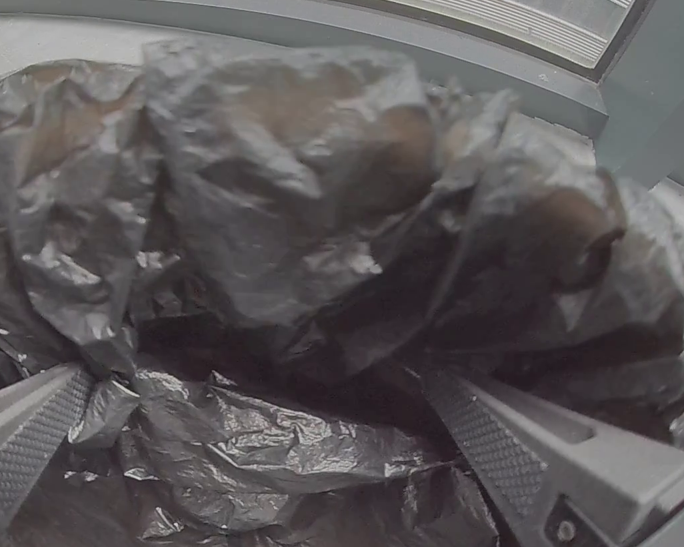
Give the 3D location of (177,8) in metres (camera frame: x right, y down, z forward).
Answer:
(-0.227, -0.384, 0.366)

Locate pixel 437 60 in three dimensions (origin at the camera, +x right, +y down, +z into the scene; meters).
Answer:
(0.133, -0.257, 0.384)

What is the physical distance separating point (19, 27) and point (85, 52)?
0.23 meters

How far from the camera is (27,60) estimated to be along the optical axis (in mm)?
341

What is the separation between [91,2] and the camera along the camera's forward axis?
35.1 cm

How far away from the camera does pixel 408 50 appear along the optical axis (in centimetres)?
38.8

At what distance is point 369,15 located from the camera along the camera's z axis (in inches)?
15.35

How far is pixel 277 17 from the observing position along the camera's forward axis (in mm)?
371

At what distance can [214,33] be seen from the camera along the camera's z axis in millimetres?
399

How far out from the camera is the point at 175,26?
39.2 centimetres

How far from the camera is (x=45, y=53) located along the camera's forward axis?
1.134 ft

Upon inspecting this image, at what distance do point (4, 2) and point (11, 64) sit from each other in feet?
0.76

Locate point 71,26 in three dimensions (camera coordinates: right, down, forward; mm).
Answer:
(-458, -416, 370)

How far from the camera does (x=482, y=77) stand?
1.266 ft
